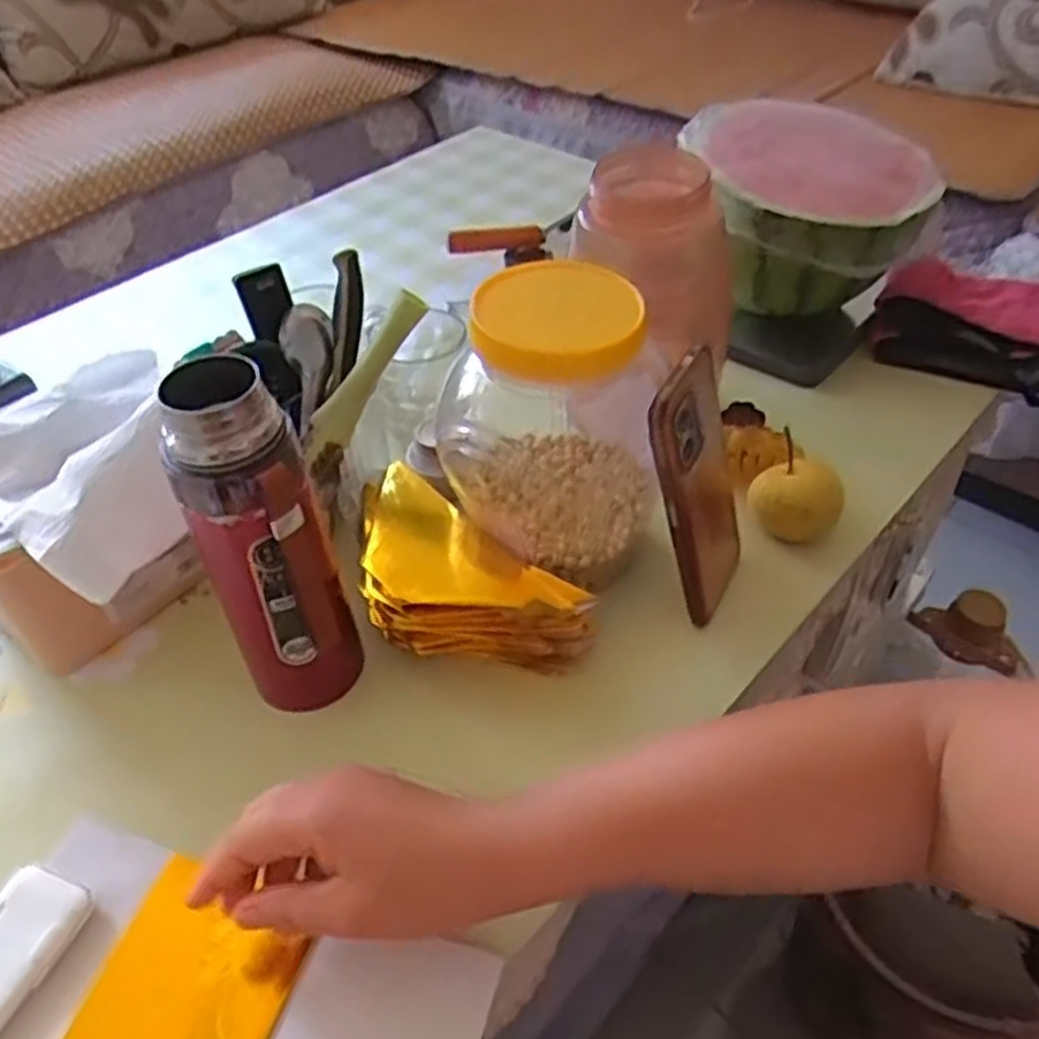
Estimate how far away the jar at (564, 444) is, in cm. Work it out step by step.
Edge pixels: (570, 258), (570, 582)
Real size ≈ 20.2 cm
Apparent size = 582 - 258 = 324 px
Focal length ≈ 870 px
Distance = focal length · real size / apparent size = 870 · 20.2 / 324 = 54.2 cm
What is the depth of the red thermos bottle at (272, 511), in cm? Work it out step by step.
Edge pixels: (192, 358), (335, 702)
Real size ≈ 19.6 cm
Apparent size = √((335 - 192)² + (702 - 358)²) = 373 px
Distance = focal length · real size / apparent size = 870 · 19.6 / 373 = 45.7 cm
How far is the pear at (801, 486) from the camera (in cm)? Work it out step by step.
Edge pixels: (762, 471), (830, 531)
Real size ≈ 6.2 cm
Apparent size = √((830 - 762)² + (531 - 471)²) = 91 px
Distance = focal length · real size / apparent size = 870 · 6.2 / 91 = 59.3 cm
